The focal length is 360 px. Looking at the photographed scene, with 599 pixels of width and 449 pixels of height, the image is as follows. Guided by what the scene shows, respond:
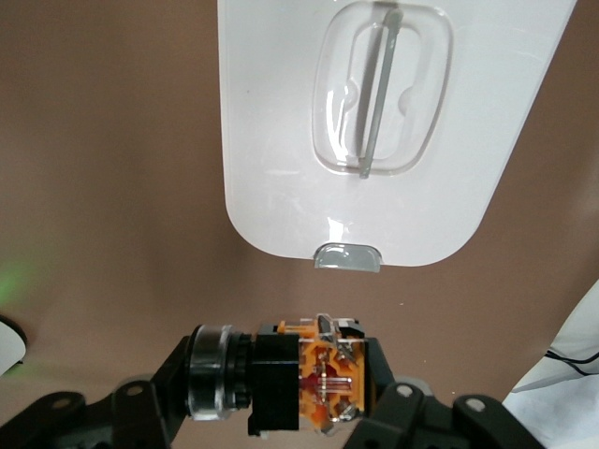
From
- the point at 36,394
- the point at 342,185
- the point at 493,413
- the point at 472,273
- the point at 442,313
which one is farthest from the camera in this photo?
the point at 36,394

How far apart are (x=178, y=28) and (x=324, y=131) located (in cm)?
21.8

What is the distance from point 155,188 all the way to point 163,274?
14.9cm

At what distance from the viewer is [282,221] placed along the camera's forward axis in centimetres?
33.3

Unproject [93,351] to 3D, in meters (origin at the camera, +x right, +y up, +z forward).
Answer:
(-0.384, -0.225, 0.660)

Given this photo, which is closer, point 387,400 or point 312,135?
point 387,400

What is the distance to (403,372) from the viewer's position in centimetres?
68.7

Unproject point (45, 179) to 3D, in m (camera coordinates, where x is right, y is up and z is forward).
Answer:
(-0.336, 0.065, 0.470)

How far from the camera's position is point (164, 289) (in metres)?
0.573

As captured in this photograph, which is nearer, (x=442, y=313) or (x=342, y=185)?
(x=342, y=185)

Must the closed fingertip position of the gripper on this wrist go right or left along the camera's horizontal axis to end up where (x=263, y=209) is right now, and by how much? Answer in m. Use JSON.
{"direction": "left", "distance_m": 0.025}

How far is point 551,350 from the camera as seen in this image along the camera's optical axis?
64.4 centimetres

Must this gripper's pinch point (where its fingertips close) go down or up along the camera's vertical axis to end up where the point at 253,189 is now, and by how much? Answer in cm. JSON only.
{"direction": "up", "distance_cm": 9.6}

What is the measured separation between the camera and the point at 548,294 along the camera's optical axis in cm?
57.2

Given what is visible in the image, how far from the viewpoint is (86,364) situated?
682 mm

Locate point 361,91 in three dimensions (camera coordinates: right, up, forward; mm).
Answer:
(44, 103, 271)

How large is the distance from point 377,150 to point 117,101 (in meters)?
0.312

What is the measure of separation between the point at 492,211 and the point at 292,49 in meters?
0.370

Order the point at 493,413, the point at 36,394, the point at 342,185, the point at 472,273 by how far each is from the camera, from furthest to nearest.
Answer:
the point at 36,394, the point at 472,273, the point at 342,185, the point at 493,413

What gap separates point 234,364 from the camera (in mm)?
135

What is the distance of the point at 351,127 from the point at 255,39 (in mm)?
95

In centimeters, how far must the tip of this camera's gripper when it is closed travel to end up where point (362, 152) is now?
19.1

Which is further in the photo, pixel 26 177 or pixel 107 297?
pixel 107 297

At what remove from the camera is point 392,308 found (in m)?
0.593

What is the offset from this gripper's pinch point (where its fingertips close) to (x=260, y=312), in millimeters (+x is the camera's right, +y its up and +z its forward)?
(-59, -77, 435)

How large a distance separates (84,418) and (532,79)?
32.4 centimetres

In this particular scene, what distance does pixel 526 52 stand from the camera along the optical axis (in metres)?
0.252
